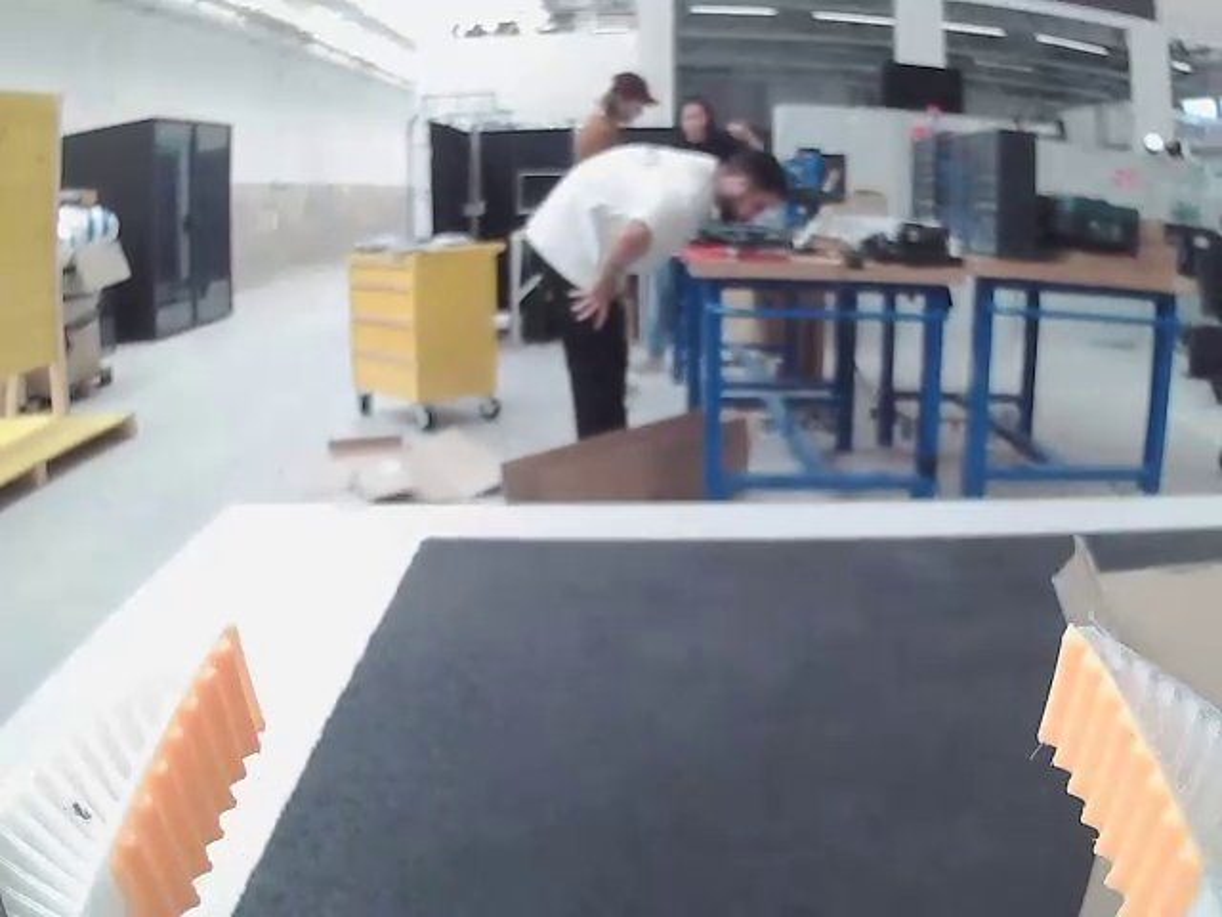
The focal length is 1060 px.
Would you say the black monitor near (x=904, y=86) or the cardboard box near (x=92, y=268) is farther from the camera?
the black monitor
